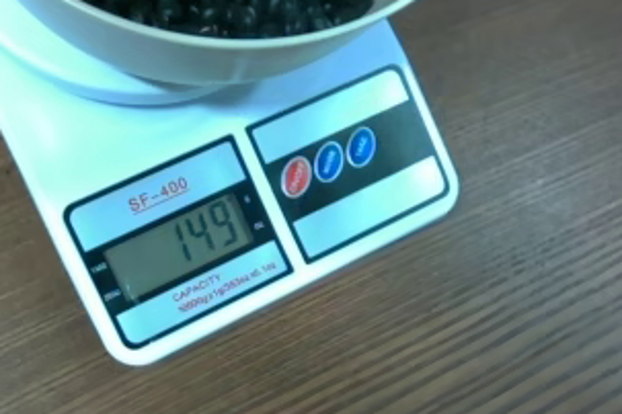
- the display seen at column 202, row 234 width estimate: 20 mm
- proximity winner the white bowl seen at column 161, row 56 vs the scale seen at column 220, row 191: The white bowl
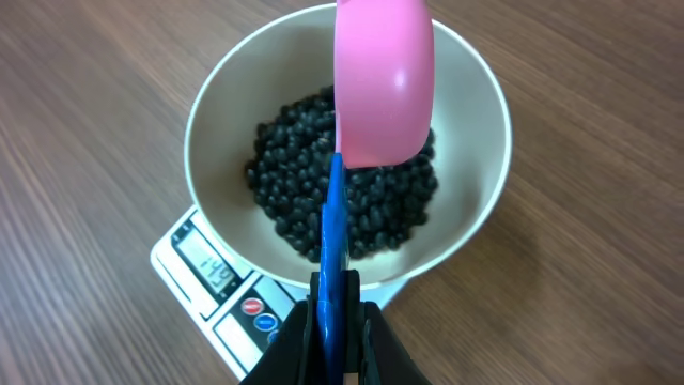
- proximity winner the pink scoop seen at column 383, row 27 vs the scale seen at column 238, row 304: The pink scoop
